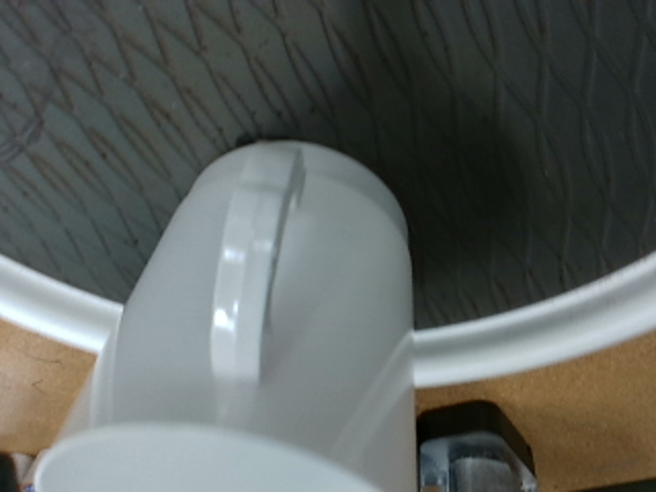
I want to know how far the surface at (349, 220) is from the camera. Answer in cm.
14.3 centimetres.
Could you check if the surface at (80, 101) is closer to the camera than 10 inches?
Yes.
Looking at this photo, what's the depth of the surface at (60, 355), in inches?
22.2 inches.
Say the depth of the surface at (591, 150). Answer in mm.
150 millimetres.
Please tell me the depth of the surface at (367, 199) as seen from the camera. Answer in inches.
6.0 inches.
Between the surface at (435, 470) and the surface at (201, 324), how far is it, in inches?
19.5 inches.
